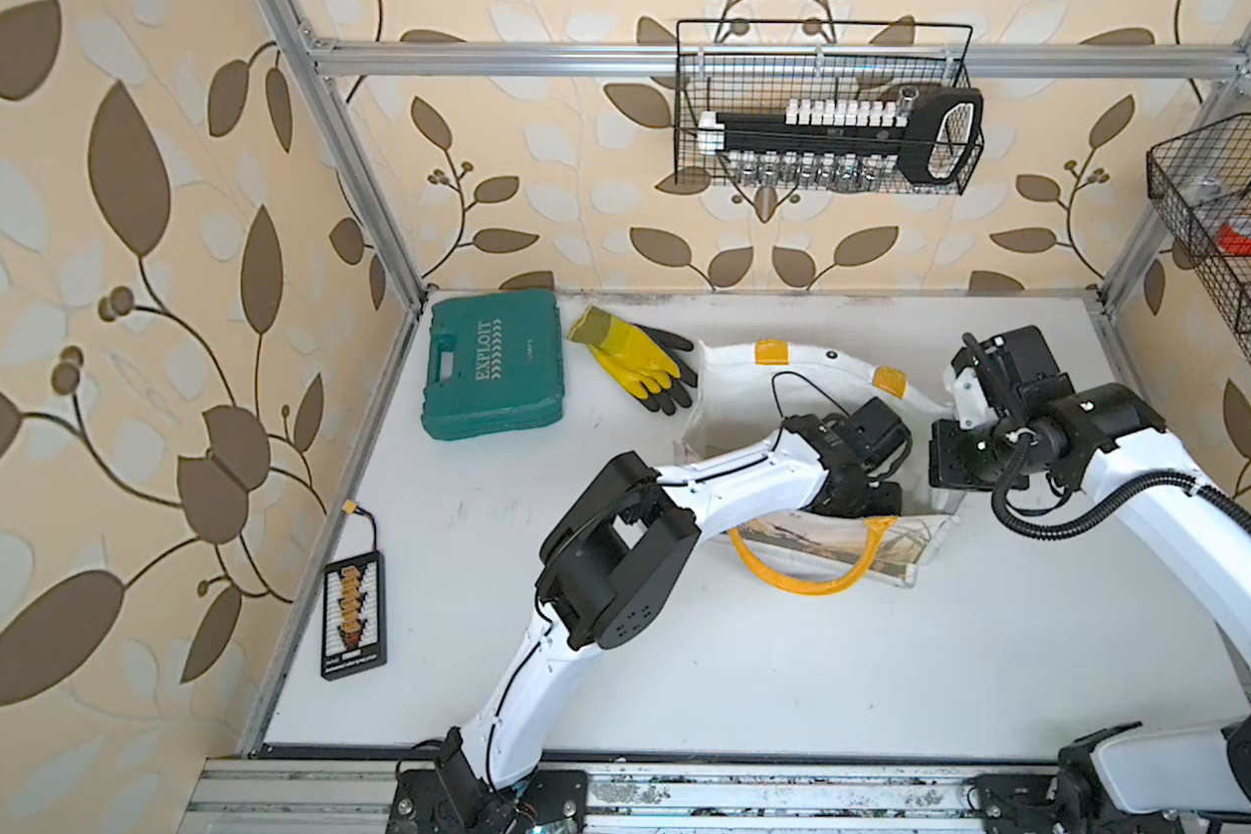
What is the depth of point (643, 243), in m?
1.18
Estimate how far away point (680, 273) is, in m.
1.23
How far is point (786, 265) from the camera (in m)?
1.23
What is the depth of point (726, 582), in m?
0.90
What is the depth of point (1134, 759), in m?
0.60
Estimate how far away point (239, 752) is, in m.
0.84
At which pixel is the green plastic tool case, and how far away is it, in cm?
(493, 361), 107.5 cm
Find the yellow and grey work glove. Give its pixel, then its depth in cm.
(649, 361), 110.9 cm
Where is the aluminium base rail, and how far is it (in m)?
(246, 812), 0.766 m
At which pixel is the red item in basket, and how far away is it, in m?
(1238, 237), 0.820 m
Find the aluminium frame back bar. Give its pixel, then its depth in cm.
(671, 62), 90.7 cm
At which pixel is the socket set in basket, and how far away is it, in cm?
(932, 132), 85.0 cm
